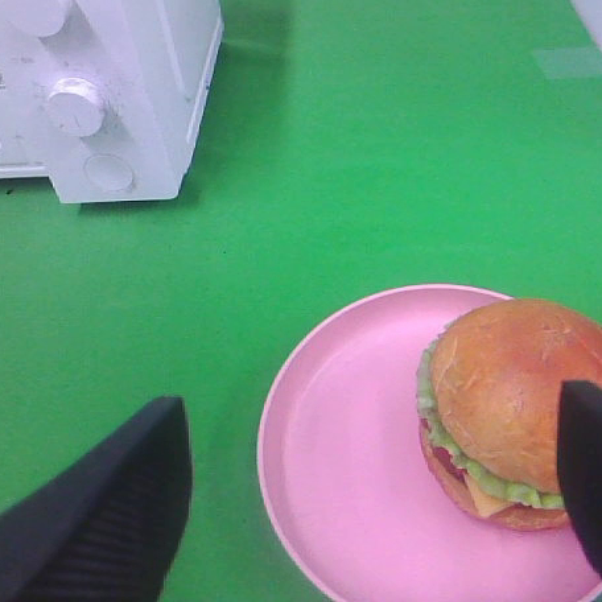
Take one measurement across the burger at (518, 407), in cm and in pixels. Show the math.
Actual size: about 12.0 cm
Edges: (451, 498), (586, 317)
Size in pixels = sqrt((586 - 451)^2 + (498 - 317)^2) = 226 px
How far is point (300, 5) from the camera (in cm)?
76.0
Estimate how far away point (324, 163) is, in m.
0.57
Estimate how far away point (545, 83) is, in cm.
64.6
